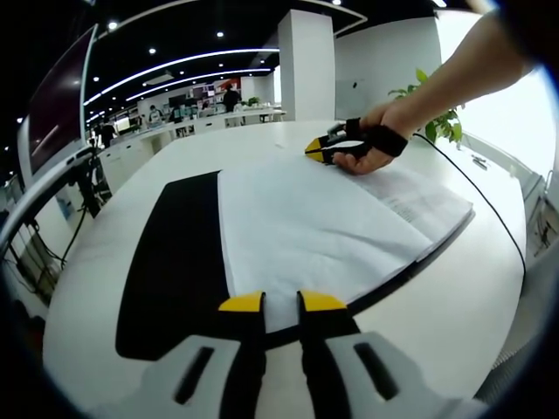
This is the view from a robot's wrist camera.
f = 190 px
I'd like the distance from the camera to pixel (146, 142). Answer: Close to 1890 mm.
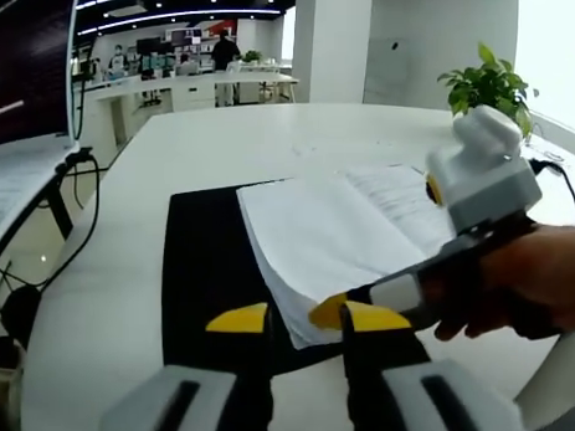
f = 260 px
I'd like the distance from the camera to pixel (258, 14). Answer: Close to 5296 mm.
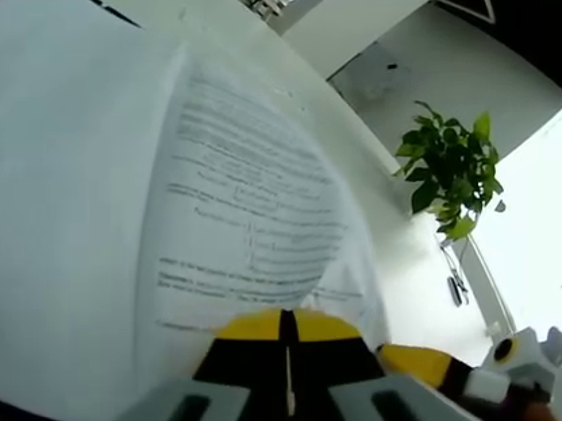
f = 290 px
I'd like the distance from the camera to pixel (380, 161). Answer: Close to 936 mm.
